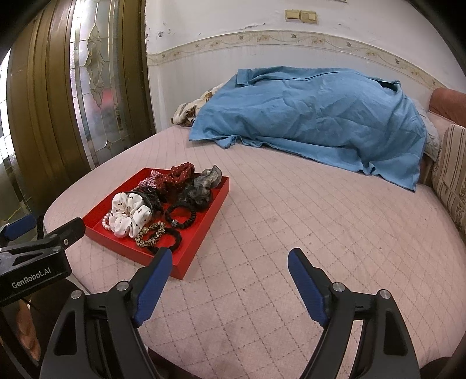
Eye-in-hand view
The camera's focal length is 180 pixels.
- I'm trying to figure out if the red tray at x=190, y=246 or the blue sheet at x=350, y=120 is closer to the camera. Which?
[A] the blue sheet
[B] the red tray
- B
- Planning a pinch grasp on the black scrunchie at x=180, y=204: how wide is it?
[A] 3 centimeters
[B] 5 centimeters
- B
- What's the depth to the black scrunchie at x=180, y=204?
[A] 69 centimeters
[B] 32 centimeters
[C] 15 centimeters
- B
